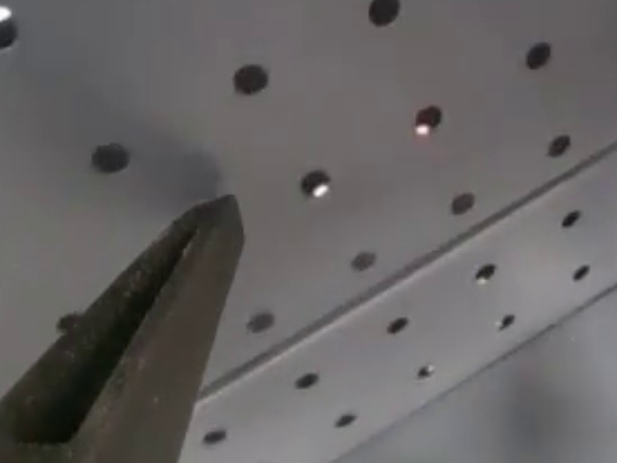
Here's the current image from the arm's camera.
Operator: Does the spot at (291, 280) appear deeper in the image than the spot at (97, 166)?
Robot: yes
Operator: depth of the spot at (202, 251)
Robot: approx. 0.115 m
Operator: Depth check: which is nearer the camera, the spot at (296, 63) or the spot at (439, 354)?
Robot: the spot at (296, 63)
Operator: How far from the camera would you say the spot at (298, 352) is?
Robot: approx. 0.164 m
